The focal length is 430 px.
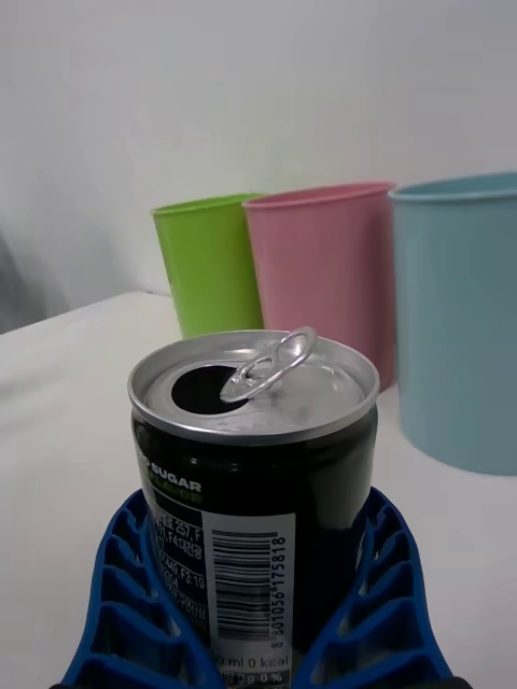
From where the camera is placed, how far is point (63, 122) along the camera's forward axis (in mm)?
1002

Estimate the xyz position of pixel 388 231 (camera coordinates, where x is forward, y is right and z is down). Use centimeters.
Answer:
(40.9, 13.0, -11.2)

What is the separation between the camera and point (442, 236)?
29.2 centimetres

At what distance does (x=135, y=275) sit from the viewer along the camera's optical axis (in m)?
1.056

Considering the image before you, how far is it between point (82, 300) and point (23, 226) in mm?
375

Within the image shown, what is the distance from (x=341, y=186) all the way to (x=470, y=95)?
0.157 meters

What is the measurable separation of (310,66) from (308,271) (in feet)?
1.035

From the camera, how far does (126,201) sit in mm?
950

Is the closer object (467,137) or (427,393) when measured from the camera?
(427,393)

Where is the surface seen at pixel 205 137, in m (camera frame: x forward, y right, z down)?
(0.716, -0.083, -0.359)

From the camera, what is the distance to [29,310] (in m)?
1.738

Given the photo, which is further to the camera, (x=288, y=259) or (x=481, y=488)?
(x=288, y=259)

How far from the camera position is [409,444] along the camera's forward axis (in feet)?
1.330

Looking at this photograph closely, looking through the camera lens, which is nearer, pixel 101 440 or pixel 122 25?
pixel 101 440

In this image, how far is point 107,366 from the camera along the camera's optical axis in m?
0.695

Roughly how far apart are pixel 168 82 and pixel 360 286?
1.830ft

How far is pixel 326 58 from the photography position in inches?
20.57

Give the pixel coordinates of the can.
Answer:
(253,474)
